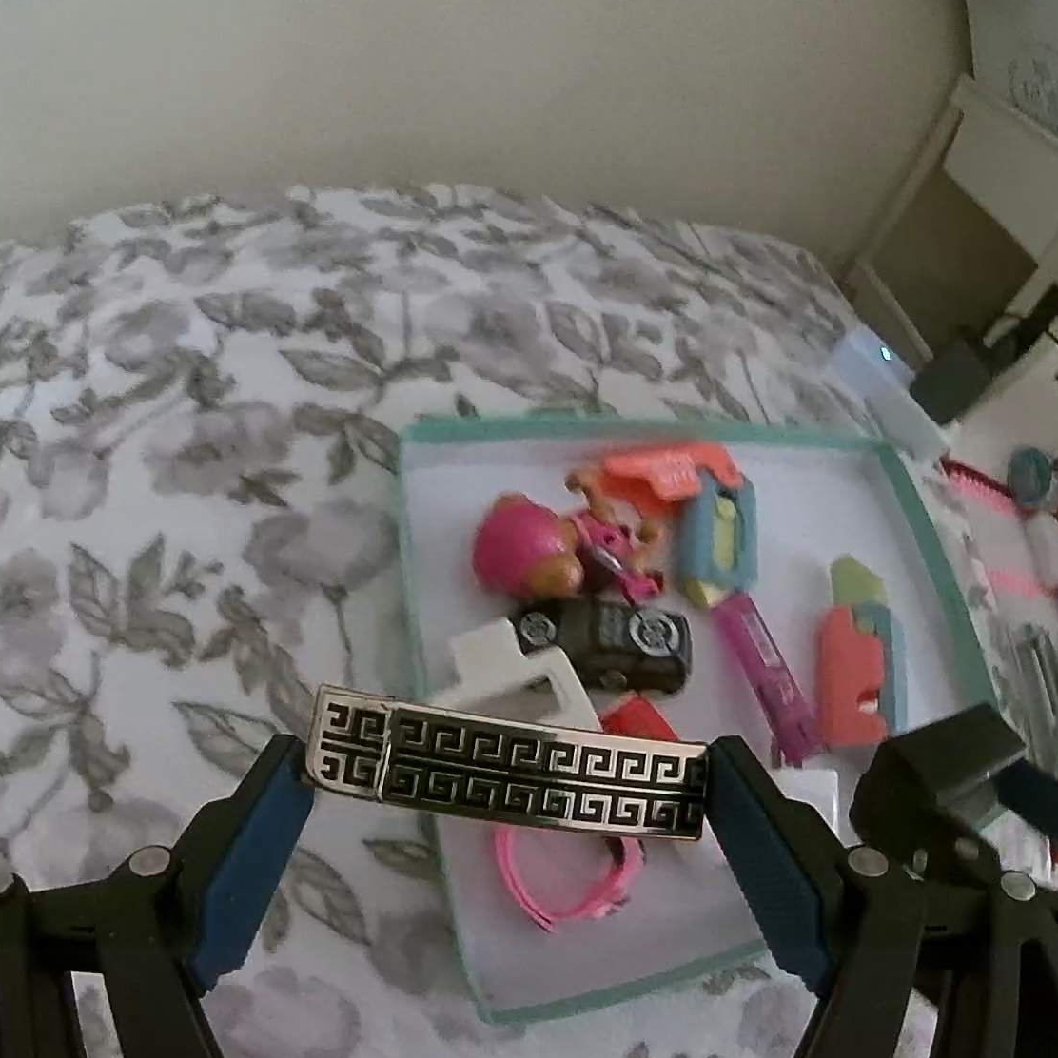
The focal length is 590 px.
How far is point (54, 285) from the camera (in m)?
0.30
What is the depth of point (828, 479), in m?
0.31
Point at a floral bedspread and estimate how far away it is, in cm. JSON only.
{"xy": [68, 503], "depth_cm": 23.0}
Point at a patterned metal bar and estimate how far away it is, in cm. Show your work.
Position in the image: (375, 748)
Edges: (499, 821), (515, 722)
Span in pixels = √((515 - 499)² + (821 - 722)²) = 100 px
Real span ≈ 1.9 cm
Depth = focal length × real span / span in pixels = 590 × 1.9 / 100 = 11.2 cm
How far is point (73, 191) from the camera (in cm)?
32.5
